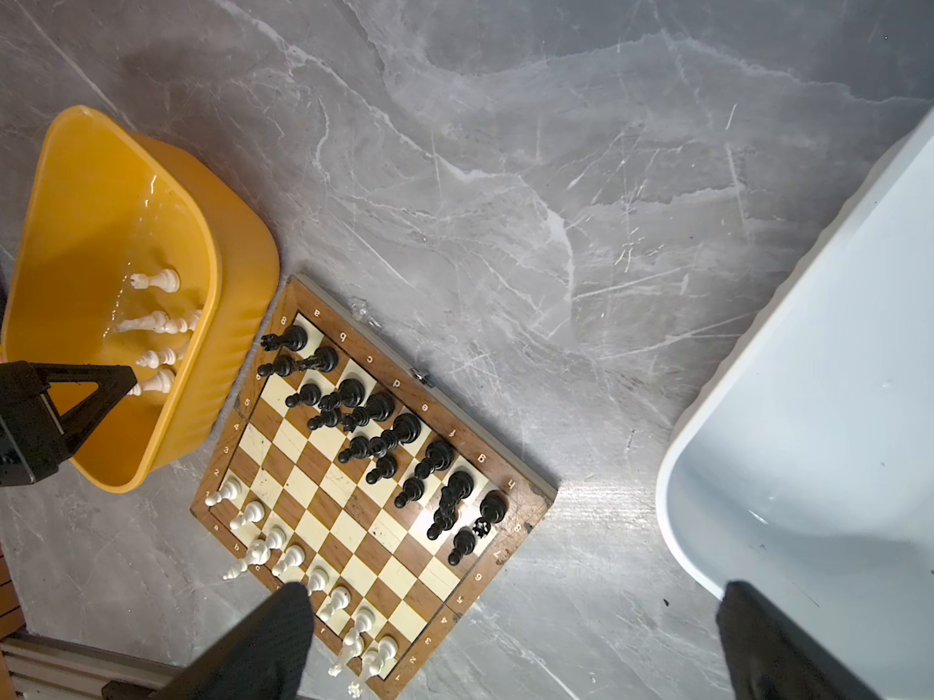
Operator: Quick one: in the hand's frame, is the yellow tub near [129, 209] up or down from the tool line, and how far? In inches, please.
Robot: 1.5 inches up.
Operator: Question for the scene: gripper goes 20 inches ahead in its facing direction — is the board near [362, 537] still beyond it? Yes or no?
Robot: No.
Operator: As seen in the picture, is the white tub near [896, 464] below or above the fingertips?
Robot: Above.
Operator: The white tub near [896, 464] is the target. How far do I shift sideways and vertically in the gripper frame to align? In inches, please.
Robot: 8.3 inches right, 2.4 inches down.
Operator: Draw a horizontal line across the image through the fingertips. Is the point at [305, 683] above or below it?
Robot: Below.
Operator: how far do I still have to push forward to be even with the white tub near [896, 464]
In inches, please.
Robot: 4.6 inches.
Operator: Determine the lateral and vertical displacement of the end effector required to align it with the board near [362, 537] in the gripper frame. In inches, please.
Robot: 4.5 inches left, 6.8 inches down.
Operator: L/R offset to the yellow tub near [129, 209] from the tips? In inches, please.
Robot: 12.0 inches left.
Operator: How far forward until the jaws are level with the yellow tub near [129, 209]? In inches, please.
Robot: 11.6 inches.
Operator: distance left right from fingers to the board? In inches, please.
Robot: 4.5 inches left.
